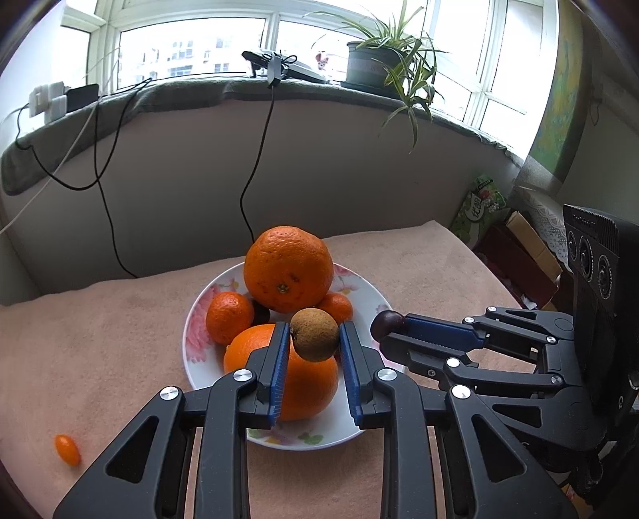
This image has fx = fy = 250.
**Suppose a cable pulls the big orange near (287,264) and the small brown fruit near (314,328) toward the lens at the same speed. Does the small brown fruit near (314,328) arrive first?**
yes

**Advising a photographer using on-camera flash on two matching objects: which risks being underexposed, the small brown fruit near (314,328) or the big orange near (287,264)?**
the big orange

